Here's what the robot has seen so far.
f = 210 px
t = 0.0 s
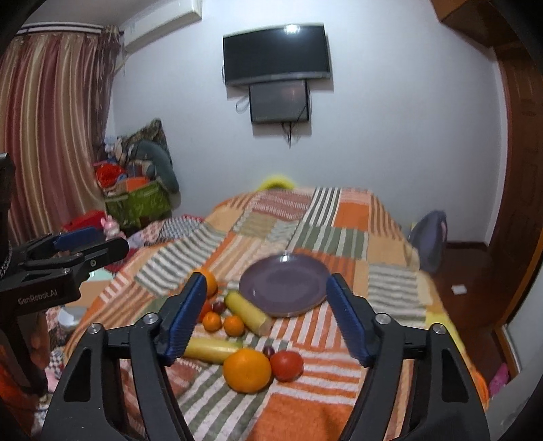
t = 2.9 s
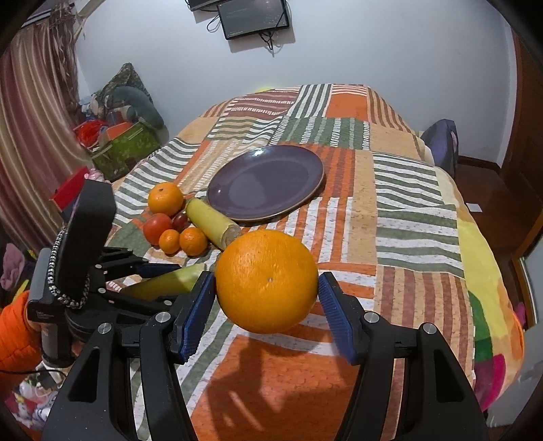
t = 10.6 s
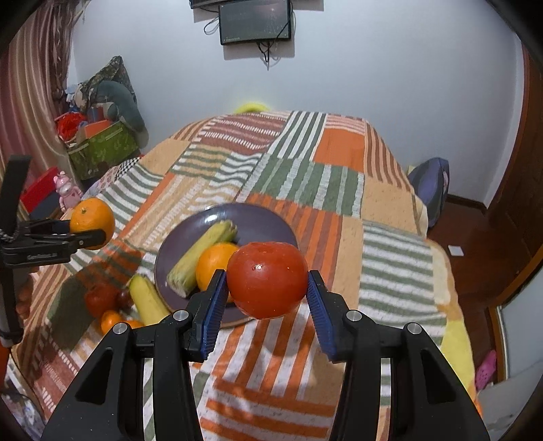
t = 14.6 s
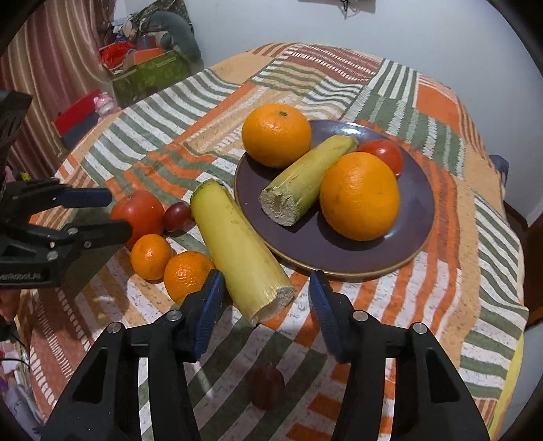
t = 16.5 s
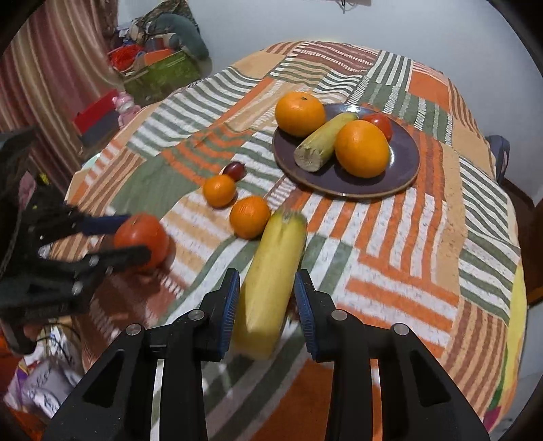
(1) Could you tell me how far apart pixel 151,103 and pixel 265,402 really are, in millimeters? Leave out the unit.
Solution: 1682
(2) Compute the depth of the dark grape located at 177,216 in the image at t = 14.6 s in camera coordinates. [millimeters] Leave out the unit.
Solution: 153
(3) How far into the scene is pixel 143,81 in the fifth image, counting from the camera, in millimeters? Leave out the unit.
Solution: 1003
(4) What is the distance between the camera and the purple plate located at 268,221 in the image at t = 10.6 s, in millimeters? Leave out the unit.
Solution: 297
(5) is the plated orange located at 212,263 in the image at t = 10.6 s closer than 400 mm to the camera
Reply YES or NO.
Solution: YES
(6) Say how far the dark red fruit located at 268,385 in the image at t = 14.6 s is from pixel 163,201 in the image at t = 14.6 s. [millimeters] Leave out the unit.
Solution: 181
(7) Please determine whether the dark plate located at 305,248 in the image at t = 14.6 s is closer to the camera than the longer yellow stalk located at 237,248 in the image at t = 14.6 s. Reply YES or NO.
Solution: NO
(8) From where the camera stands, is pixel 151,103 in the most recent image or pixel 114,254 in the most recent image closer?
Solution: pixel 114,254 in the most recent image
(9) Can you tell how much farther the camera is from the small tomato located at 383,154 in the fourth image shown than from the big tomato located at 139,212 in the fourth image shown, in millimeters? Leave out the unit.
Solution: 22
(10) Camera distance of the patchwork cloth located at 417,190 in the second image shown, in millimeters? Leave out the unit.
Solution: 270
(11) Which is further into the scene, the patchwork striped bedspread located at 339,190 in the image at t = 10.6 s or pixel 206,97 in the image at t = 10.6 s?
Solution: pixel 206,97 in the image at t = 10.6 s
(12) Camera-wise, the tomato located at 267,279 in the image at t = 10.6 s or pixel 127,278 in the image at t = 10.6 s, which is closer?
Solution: tomato located at 267,279 in the image at t = 10.6 s
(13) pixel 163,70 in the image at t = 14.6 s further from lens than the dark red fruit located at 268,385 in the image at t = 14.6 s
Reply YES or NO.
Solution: YES
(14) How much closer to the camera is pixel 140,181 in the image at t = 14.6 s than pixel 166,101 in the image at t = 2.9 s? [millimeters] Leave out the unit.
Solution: 1085
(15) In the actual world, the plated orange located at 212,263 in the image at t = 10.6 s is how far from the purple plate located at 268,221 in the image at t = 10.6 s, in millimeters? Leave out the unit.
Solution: 116
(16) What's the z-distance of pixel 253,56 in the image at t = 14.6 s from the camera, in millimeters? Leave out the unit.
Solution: 358
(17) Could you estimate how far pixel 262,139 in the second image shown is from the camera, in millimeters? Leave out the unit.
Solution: 439
